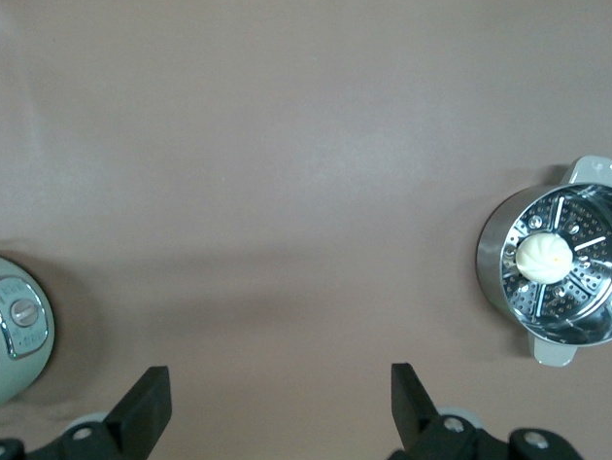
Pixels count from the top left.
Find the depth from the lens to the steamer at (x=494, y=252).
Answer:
~55.8cm
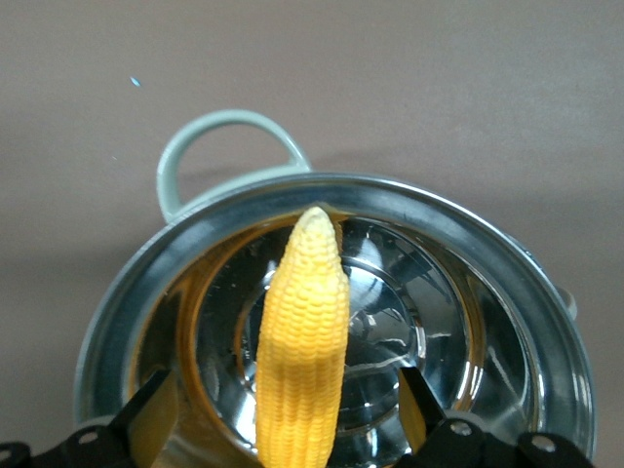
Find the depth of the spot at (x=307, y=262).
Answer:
~15.8cm
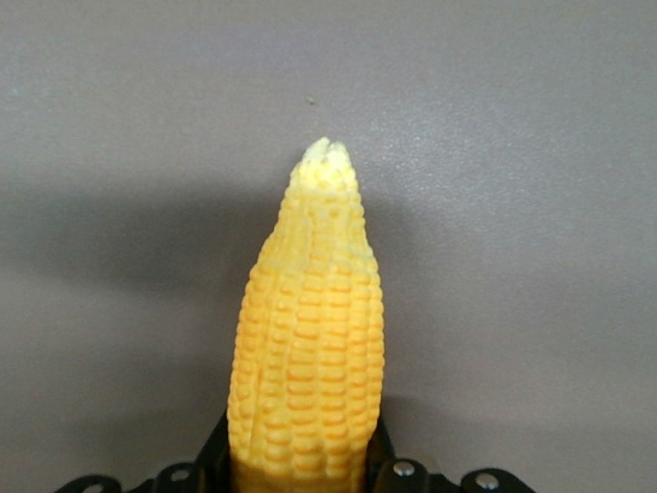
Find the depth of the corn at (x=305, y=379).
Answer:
~11.8cm
